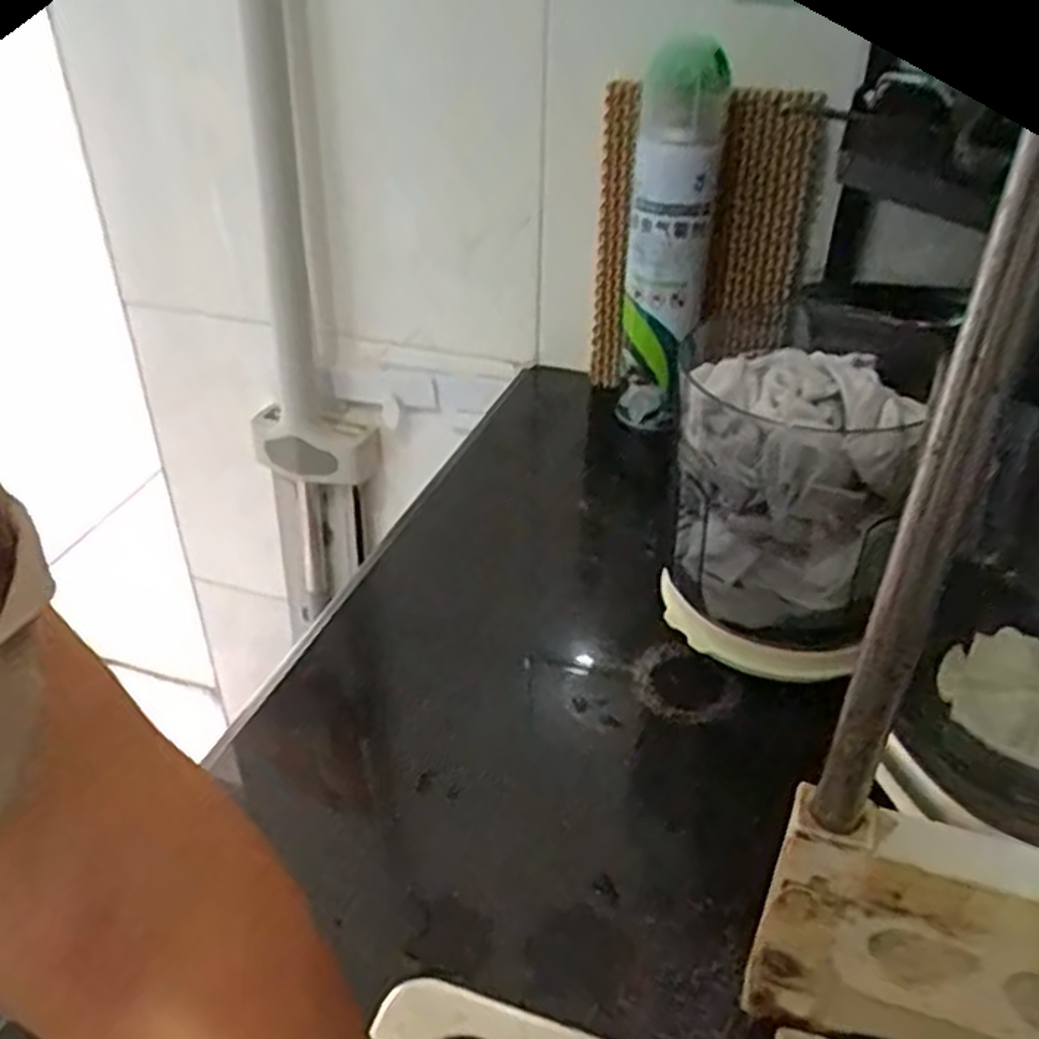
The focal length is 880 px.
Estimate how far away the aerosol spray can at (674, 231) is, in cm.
67.3
